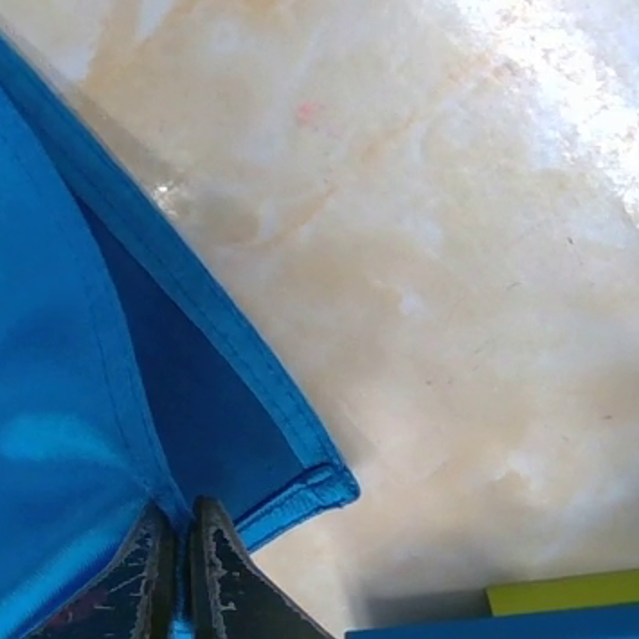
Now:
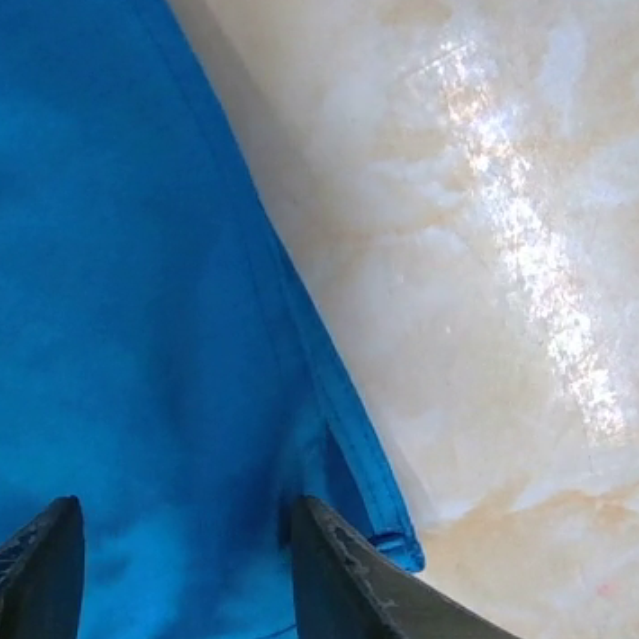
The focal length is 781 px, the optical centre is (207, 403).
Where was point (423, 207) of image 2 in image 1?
out of view
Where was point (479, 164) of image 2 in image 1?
out of view
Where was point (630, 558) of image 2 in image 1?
[314, 53]
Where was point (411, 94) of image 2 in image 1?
out of view
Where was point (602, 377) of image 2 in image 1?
out of view
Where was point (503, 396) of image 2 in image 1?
out of view
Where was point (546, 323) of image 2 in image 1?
out of view
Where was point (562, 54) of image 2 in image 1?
out of view
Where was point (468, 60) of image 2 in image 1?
out of view
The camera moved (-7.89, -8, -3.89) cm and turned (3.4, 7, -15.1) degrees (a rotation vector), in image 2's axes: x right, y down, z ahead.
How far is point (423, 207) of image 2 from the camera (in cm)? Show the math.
Match in image 1: out of view, so can't triangulate
Estimated depth ≈ 14.9 cm
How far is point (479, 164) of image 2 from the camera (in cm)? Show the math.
Match in image 1: out of view, so can't triangulate
Estimated depth ≈ 14.5 cm
